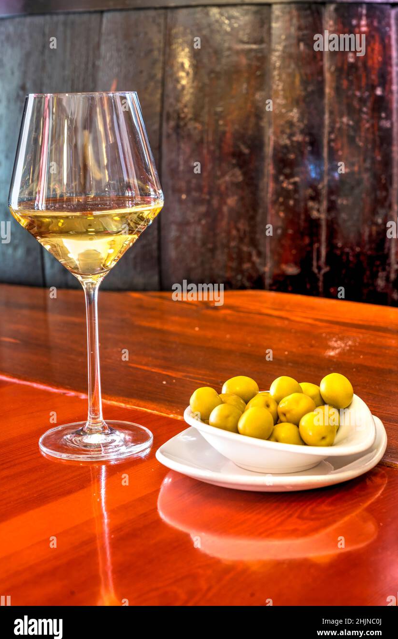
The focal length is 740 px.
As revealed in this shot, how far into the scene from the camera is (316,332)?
1023mm

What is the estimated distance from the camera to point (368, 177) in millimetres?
1690

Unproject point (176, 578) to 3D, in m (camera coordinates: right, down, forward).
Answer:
(-0.01, 0.14, 0.41)

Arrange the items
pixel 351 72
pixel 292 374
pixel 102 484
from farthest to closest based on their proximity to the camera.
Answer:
1. pixel 351 72
2. pixel 292 374
3. pixel 102 484

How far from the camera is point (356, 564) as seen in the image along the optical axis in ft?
1.37

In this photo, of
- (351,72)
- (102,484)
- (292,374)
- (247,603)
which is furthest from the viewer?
(351,72)

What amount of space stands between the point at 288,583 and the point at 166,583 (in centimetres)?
7

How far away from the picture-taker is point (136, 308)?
1.20 m

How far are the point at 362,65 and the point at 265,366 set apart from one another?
1.05 meters

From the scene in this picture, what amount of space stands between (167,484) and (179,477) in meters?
0.01

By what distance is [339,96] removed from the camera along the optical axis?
1662 millimetres

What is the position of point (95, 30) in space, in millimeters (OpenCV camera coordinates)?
(-242, -675, 1722)

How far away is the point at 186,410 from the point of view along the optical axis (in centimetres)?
56

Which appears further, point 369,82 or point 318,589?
point 369,82

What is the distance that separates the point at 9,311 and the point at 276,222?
758 mm

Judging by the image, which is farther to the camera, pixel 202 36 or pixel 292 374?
pixel 202 36

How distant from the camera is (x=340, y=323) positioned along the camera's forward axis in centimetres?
107

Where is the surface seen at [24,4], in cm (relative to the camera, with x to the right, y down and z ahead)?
(-42, -75, 176)

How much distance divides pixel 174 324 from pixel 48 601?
71 centimetres

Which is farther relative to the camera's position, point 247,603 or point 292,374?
point 292,374

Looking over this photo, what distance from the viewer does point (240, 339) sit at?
0.99 meters

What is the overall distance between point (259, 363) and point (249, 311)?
305 mm

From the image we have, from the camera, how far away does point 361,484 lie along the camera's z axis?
521mm
